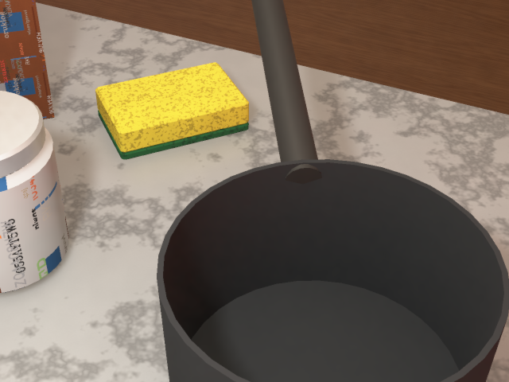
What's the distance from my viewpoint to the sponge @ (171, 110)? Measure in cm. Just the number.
63.5
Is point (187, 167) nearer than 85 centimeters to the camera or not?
Yes.
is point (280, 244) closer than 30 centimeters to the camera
No.
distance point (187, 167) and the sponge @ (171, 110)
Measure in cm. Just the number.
4.7
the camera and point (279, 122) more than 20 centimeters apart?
Yes.
